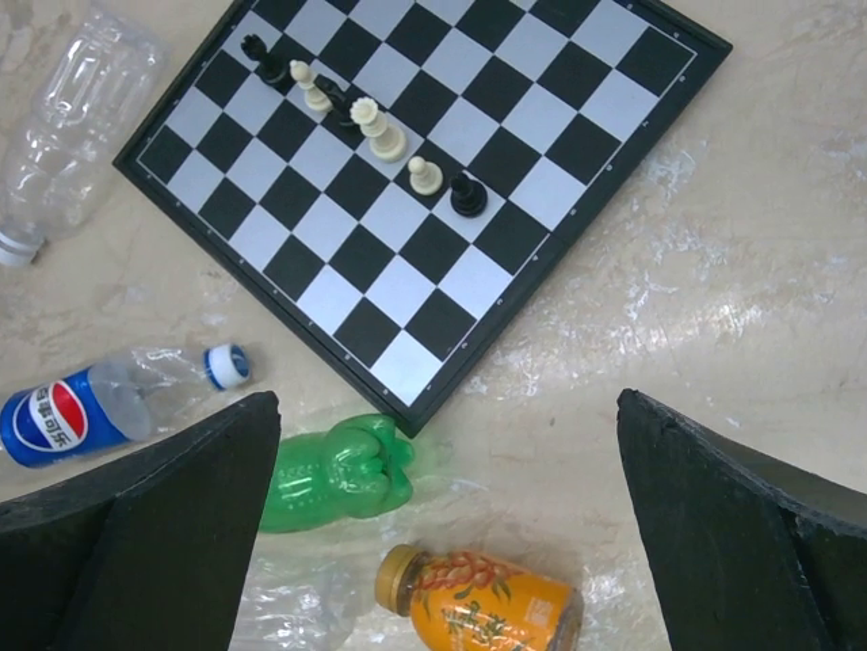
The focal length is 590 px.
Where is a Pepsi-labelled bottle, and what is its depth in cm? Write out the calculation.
Position in the image: (110, 406)
Endpoints: (77, 371), (101, 449)
Apparent span = √((101 - 77)² + (449 - 371)²) = 82 px
Physical span ≈ 5.7 cm
Distance = focal length · physical span / apparent span = 590 · 5.7 / 82 = 41.0 cm
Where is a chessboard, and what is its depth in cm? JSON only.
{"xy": [533, 91], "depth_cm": 38.1}
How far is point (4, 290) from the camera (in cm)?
48.3
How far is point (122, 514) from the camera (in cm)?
8.1
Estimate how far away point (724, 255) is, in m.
0.37
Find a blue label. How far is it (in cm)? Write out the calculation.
Position in the image: (57, 427)
Endpoints: (44, 384), (69, 456)
Apparent span = √((69 - 44)² + (456 - 384)²) = 76 px
Physical span ≈ 5.3 cm
Distance = focal length · physical span / apparent span = 590 · 5.3 / 76 = 41.1 cm
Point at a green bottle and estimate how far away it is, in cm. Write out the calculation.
Position in the image: (336, 478)
Endpoints: (326, 433), (342, 517)
Apparent span = √((342 - 326)² + (517 - 433)²) = 86 px
Physical span ≈ 4.9 cm
Distance = focal length · physical span / apparent span = 590 · 4.9 / 86 = 33.6 cm
